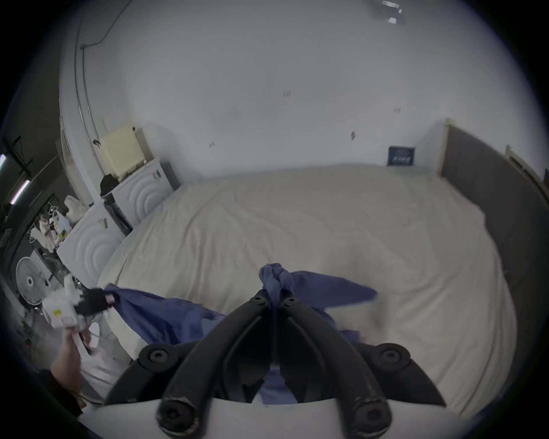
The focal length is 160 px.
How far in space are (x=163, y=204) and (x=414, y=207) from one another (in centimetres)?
165.4

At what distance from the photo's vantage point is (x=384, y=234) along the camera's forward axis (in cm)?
43.7

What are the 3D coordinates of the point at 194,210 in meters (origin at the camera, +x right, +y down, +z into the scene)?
(-0.478, -0.057, 0.897)

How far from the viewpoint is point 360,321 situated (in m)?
0.280

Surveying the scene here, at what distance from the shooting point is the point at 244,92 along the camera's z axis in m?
0.771

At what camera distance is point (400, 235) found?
1.350 feet

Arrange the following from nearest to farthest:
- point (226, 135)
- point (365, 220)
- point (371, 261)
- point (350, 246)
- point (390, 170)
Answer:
1. point (371, 261)
2. point (350, 246)
3. point (365, 220)
4. point (390, 170)
5. point (226, 135)

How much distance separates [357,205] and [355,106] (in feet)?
1.836

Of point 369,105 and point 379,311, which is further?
point 369,105

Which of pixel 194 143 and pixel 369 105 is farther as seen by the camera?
pixel 194 143

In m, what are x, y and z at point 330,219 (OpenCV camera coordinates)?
(0.201, -0.001, 0.558)

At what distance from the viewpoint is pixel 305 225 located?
1.863ft

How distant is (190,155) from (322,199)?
1176mm

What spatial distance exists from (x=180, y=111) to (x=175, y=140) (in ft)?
0.941

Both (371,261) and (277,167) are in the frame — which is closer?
(371,261)

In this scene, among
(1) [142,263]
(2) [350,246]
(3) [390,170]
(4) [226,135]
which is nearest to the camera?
(2) [350,246]

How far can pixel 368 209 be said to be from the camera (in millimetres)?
544

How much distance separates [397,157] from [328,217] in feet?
2.176

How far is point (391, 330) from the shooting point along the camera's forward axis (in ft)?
0.776

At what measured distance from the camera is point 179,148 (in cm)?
119.9

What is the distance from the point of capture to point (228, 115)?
90.1 centimetres

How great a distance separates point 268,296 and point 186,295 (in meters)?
0.485

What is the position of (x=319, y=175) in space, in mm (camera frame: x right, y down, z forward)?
(249, -243, 850)
